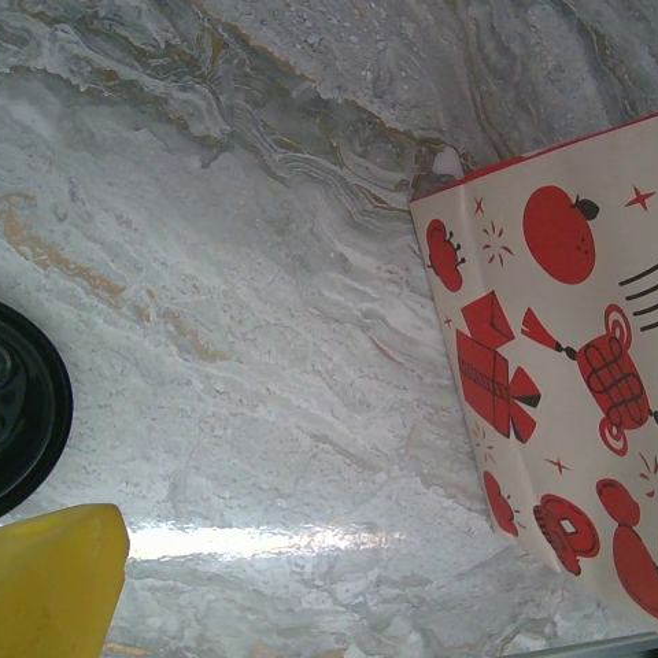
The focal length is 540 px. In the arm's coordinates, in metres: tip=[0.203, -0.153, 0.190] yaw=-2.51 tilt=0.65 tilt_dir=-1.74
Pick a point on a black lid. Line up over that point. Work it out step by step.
Black lid: pixel (3, 380)
Where the gripper would land: (208, 401)
Offset right in the image ≈ -0.079 m
Offset up in the image ≈ 0.014 m
Image right, in the arm's axes = (cos(yaw), sin(yaw)) = (cos(-2.51), sin(-2.51)) = (-0.807, -0.590)
Image up, in the arm's axes = (-sin(yaw), cos(yaw)) = (0.590, -0.807)
Move = offset right × image right + offset up × image up = -0.079 × (-0.807, -0.590) + 0.014 × (0.590, -0.807) = (0.072, 0.035) m
Goal = tip + move = (0.203, -0.153) + (0.072, 0.035) = (0.275, -0.118) m
Distance to move = √(0.072² + 0.035²) = 0.080 m
Lined up to begin with (within 0.02 m)? 0.080 ≥ 0.02, so no
